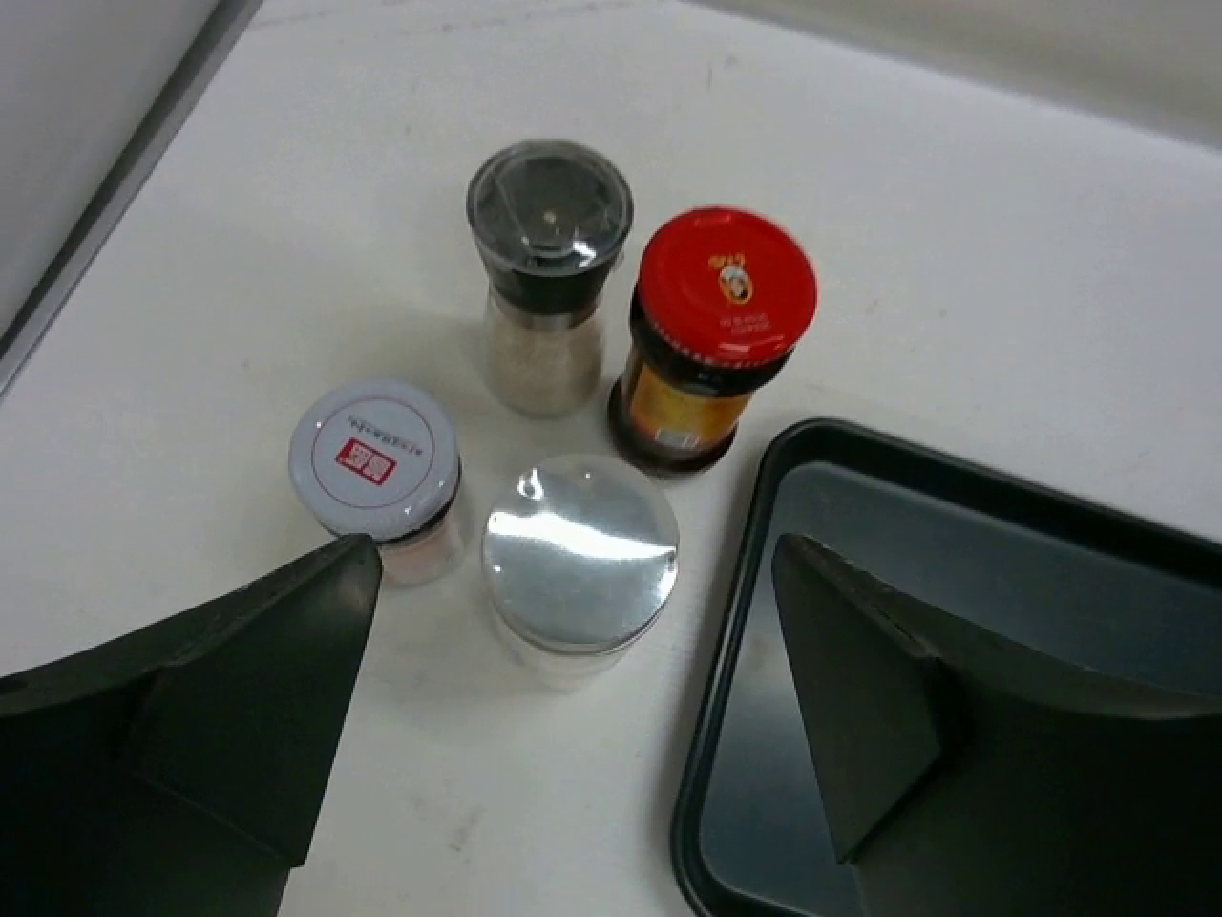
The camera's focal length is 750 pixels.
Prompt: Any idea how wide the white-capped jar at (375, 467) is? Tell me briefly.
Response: Probably around 0.057 meters.

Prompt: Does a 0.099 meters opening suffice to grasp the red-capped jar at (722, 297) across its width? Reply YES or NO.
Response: YES.

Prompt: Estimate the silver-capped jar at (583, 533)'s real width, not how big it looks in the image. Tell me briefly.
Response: 0.061 meters, roughly.

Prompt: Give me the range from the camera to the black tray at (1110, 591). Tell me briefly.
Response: About 0.382 meters.

